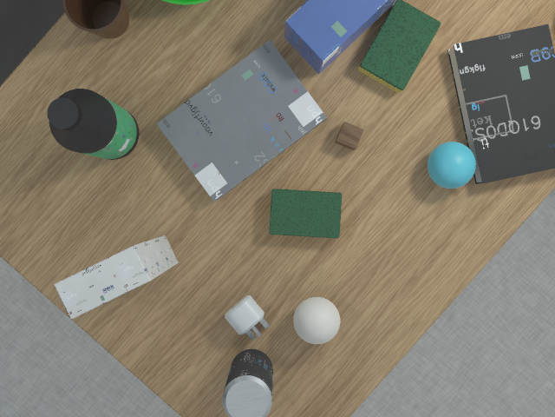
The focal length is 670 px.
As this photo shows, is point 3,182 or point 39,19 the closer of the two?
point 3,182

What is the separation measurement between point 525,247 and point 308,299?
3.720ft

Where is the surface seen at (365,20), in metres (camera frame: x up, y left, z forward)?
(0.213, -0.100, 0.758)

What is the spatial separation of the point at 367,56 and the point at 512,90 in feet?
0.59

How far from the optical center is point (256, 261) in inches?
33.04

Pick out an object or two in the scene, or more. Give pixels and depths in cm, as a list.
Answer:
- bottle [92,125]: 67.8 cm
- can [249,385]: 70.7 cm

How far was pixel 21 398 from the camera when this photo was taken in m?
1.77

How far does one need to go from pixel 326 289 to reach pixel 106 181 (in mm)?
308

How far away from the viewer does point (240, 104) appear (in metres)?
0.81

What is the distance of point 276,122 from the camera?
812mm

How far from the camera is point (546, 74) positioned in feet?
2.65

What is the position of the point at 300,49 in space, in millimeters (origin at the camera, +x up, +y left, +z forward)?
(192, -28, 807)

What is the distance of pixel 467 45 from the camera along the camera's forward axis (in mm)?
806

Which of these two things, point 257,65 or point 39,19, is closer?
point 257,65

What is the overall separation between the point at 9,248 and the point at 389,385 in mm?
1196

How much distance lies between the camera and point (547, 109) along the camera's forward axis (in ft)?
2.65

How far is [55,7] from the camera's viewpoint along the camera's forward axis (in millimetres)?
1030

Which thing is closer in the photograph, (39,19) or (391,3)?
(391,3)
